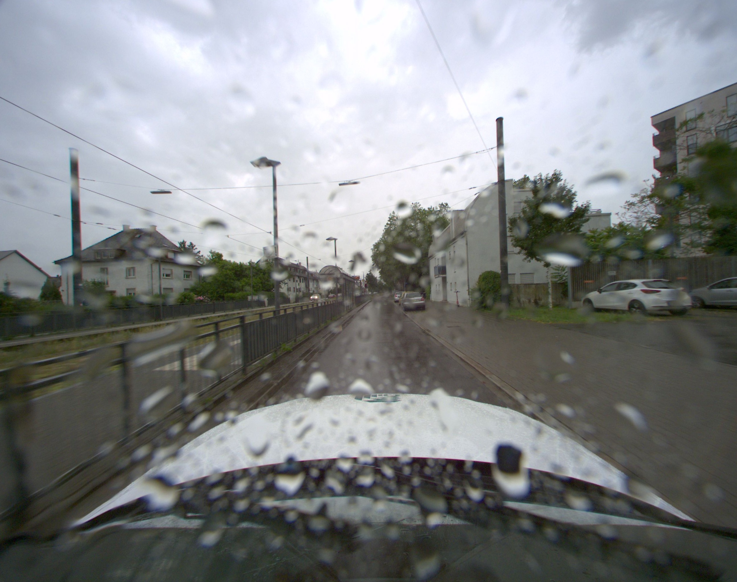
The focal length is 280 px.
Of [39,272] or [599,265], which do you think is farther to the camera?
[39,272]

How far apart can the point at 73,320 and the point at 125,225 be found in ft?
135

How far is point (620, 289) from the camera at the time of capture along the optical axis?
11895 mm

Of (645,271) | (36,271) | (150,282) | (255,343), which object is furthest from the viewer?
(36,271)

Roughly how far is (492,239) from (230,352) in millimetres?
20241

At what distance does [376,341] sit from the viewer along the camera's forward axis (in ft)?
28.2

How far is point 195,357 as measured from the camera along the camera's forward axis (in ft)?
10.9

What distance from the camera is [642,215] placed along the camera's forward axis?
1997 centimetres

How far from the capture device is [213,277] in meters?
42.3

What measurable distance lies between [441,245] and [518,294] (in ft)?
45.3

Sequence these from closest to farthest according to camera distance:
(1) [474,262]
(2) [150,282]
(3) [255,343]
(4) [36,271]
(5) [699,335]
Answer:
(3) [255,343] < (5) [699,335] < (1) [474,262] < (2) [150,282] < (4) [36,271]

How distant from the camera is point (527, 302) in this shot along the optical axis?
16.5m

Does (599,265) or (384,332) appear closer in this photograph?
(384,332)

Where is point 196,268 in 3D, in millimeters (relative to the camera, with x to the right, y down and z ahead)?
(-30384, -3476, 47137)

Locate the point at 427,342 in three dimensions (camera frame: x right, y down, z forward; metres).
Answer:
(1.58, 1.55, 8.10)

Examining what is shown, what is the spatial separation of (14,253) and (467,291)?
8825cm

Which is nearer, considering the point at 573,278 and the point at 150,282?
the point at 573,278

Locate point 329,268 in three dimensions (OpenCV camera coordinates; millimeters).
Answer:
(-3117, -1422, 19250)

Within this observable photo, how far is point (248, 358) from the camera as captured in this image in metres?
4.68

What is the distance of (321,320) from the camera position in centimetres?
1079

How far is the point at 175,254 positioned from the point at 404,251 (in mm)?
35638

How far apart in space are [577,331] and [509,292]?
27.4ft

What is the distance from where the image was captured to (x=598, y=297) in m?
13.0
